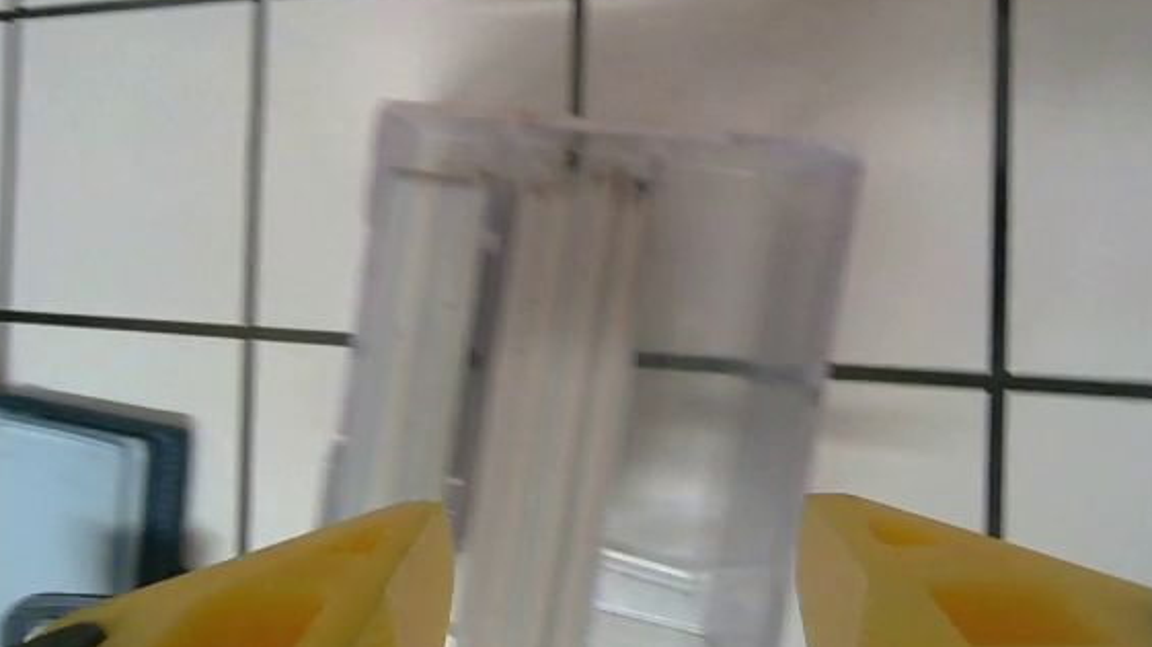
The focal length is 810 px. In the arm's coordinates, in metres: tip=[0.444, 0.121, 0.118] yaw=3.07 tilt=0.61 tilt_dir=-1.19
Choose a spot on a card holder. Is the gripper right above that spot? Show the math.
Card holder: at (50, 541)
Spot straight below the gripper: (749, 418)
Error right in the image ~ -0.214 m
Error up in the image ~ -0.042 m
Image right, in the arm's axes = (cos(yaw), sin(yaw)) = (cos(3.07), sin(3.07)) = (-0.997, 0.072)
Image up, in the arm's axes = (-sin(yaw), cos(yaw)) = (-0.072, -0.997)
Move = error right * image right + error up * image up = -0.214 * (-0.997, 0.072) + (-0.042) * (-0.072, -0.997) = (0.216, 0.026) m
New position = tip + move = (0.444, 0.121) + (0.216, 0.026) = (0.660, 0.147) m
Length of the move = sqrt(0.216**2 + 0.026**2) = 0.218 m
Lined up (within 0.02 m)? 0.218 >= 0.02, so no
